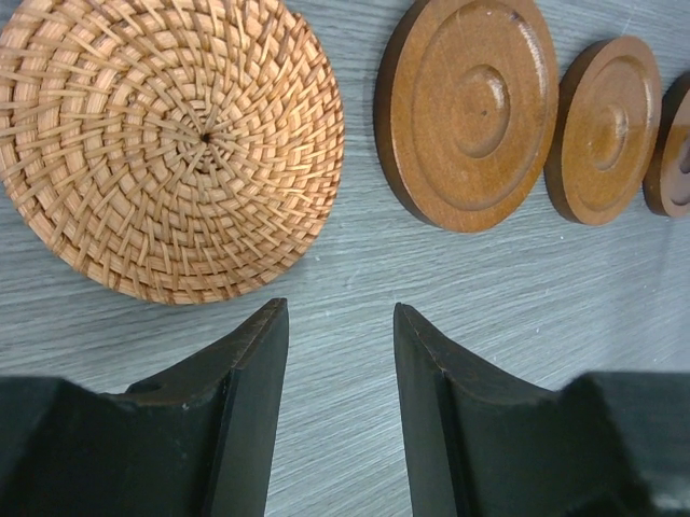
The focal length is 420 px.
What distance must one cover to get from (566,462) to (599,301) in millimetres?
326

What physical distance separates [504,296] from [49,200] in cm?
22.5

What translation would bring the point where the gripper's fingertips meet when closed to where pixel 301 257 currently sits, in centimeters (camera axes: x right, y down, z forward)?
(-1.5, -1.8, 1.9)

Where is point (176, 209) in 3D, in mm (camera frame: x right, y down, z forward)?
(-53, -16, 133)

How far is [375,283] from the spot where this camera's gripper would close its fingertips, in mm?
47

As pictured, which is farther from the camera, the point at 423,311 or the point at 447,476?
the point at 423,311

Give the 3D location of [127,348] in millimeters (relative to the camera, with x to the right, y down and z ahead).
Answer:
(-73, 30, 141)

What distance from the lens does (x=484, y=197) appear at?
20.5 cm

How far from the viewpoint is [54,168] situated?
0.372ft

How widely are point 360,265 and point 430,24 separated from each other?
10.0cm

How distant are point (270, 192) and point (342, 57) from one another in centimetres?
5.8

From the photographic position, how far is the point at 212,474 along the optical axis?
6.6 centimetres

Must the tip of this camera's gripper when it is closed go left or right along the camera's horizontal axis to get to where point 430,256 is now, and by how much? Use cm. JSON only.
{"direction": "right", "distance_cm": 4.4}

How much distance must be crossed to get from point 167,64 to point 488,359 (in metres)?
0.228

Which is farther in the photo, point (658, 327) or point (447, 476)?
point (658, 327)

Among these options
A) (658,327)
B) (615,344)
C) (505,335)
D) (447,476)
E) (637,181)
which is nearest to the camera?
(447,476)

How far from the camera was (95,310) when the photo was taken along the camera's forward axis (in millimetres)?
133

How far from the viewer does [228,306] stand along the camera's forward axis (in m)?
0.157

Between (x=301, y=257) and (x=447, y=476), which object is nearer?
(x=447, y=476)

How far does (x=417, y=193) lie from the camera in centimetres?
17.9

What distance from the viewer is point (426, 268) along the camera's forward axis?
208mm

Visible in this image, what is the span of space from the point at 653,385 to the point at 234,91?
0.432 feet

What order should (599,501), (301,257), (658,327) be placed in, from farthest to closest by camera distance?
(658,327), (301,257), (599,501)

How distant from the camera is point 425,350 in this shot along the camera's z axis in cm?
9.6

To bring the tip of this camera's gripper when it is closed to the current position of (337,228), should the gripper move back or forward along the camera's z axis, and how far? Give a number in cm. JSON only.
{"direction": "forward", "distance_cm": 2.5}

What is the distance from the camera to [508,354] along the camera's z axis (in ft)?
0.882

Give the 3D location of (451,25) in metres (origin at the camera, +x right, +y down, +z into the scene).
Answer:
(0.043, -0.095, 0.168)
